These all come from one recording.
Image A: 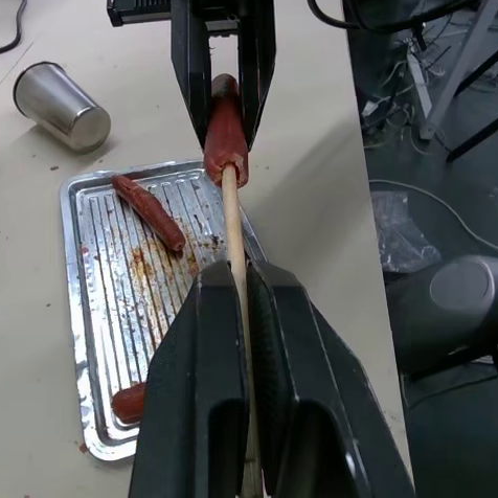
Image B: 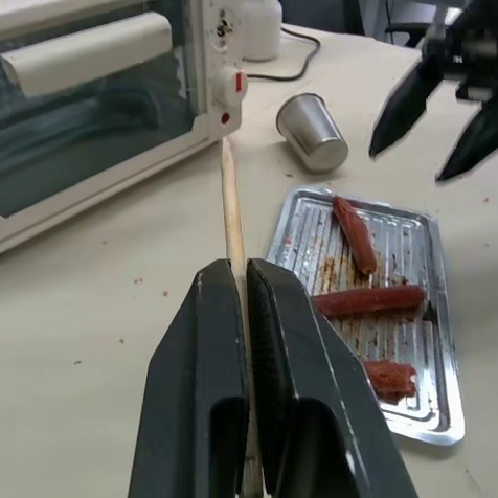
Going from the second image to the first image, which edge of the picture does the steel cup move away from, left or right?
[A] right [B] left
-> A
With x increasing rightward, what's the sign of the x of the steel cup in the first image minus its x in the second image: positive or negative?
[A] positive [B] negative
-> B
